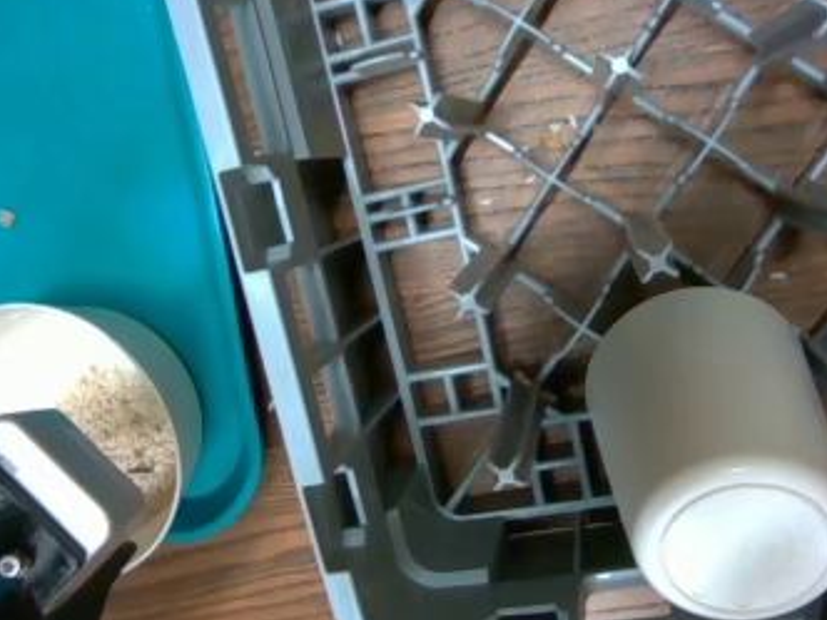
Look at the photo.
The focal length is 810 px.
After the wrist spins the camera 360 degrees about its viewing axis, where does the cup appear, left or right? right
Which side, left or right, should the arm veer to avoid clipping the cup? left
